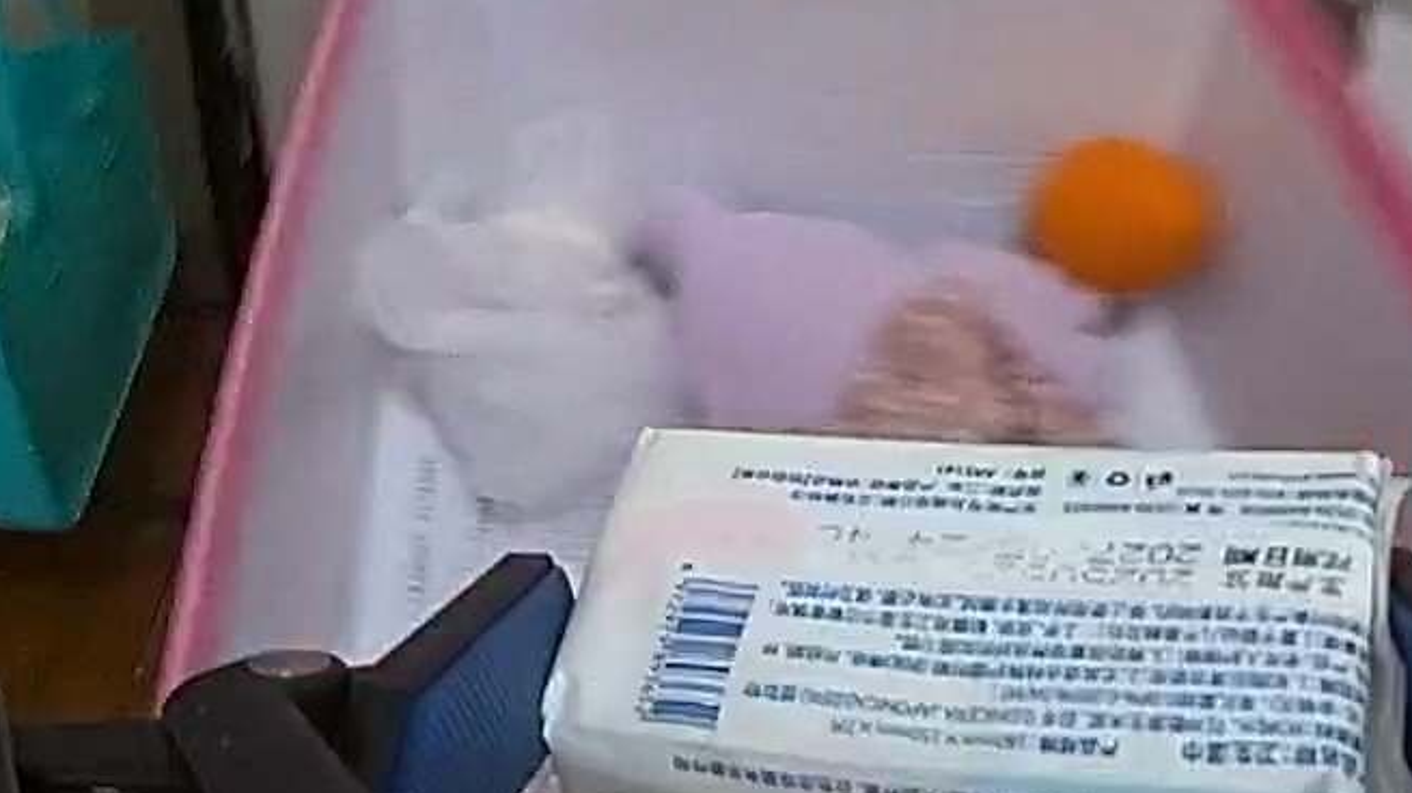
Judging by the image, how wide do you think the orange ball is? approximately 4.5 centimetres
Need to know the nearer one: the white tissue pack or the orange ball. the white tissue pack
